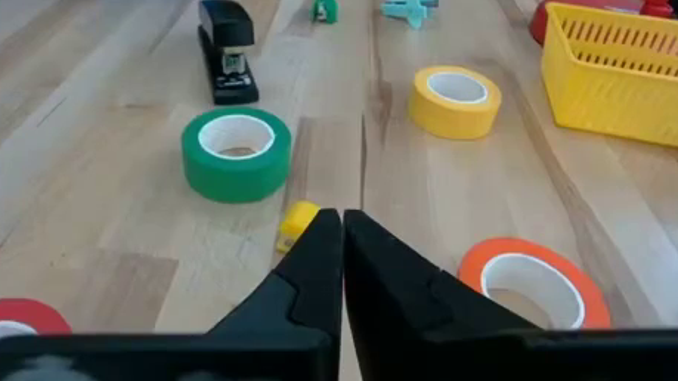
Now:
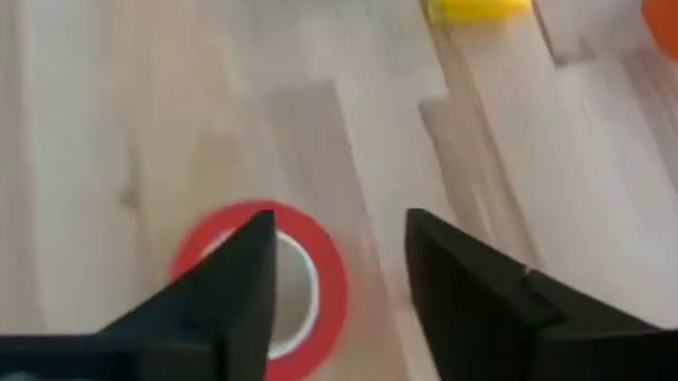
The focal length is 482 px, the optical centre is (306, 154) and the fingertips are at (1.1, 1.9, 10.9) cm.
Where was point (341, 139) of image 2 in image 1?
[157, 301]
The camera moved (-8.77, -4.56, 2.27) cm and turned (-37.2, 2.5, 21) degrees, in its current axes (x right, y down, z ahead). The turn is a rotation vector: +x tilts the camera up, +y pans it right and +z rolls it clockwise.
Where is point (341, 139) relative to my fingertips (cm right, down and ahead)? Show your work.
In image 1: (157, 301)
Lens distortion: small
Corrected for the turn = (157, 301) rotated by (37.2, -2.5, -21) degrees = (140, 33)
Parallax in x = 140 - 341 = -201 px
Pixels from centre = 140 - 306 = -166 px
Depth = (focal length * move right - pixels from centre * move ahead) / parallax = (482 * (-8.77) - (-166) * 2.27) / (-201) = (-4227.14 - (-376.82)) / (-201) = -3850.32 / (-201) = 19.2 cm
Right of the camera = (x - centre x) * depth / focal length = (341 - 306) * 19.2 / 482 = 1.4 cm
Down from the camera = (y - centre y) * depth / focal length = (139 - 154) * 19.2 / 482 = -0.6 cm
From the fingertips = (right, down, depth) - fingertips = (1.4, -0.6, 19.2) - (1.1, 1.9, 10.9) = (0.3, -2.5, 8.3) cm
Between the fingers? no
